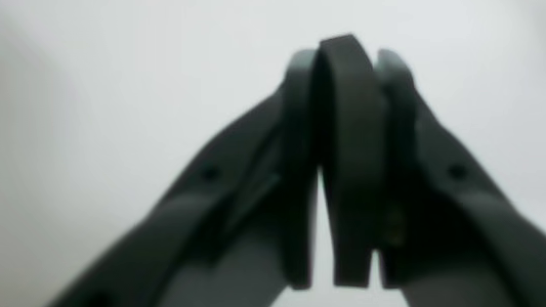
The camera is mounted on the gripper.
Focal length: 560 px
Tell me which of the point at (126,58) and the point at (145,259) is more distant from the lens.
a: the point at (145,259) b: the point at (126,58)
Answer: b
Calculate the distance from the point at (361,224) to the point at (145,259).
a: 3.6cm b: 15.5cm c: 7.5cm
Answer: a
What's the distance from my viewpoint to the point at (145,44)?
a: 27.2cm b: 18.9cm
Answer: a
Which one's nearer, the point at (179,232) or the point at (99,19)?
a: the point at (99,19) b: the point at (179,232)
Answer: b
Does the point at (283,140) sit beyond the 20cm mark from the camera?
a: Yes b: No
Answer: b
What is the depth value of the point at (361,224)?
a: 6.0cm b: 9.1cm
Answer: b
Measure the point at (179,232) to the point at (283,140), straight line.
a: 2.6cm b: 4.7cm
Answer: a
